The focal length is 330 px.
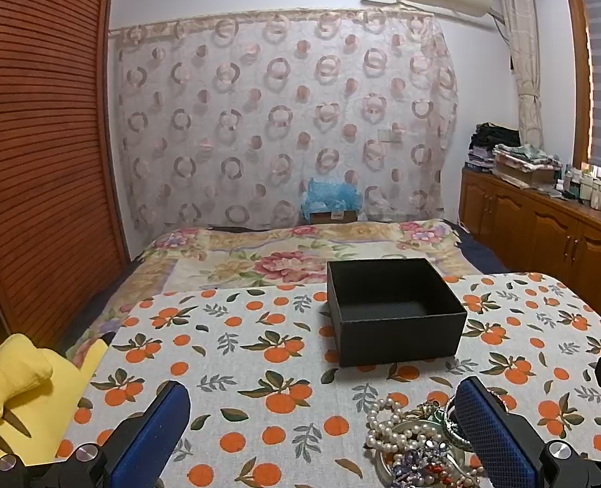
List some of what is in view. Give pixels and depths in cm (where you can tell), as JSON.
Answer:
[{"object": "floral cover", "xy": [302, 247], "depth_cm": 138.8}, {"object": "yellow plush toy", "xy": [10, 408]}, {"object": "orange-print tablecloth", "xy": [270, 354], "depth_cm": 32.9}, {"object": "slatted wardrobe", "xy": [2, 140]}]

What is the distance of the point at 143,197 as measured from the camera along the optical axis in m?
2.128

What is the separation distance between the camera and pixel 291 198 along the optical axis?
7.322 ft

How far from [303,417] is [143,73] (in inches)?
91.52

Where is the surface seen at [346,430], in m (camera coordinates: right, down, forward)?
(0.036, 0.151, 0.235)

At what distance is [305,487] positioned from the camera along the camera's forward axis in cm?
18.8

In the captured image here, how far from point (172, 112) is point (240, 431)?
2161mm

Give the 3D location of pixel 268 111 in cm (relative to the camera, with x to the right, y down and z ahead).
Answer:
(-21.4, -87.0, 201.8)

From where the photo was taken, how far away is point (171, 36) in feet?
5.798

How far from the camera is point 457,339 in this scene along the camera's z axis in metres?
0.297

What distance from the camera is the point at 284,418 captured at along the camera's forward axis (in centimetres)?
25.0

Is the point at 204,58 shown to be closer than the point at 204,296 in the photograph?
No

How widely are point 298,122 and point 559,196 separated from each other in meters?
1.637

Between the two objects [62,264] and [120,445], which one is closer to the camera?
[120,445]

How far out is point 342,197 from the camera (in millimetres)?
2161

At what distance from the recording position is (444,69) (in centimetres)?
191.6

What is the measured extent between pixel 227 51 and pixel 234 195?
99.1cm

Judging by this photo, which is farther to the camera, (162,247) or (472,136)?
(472,136)
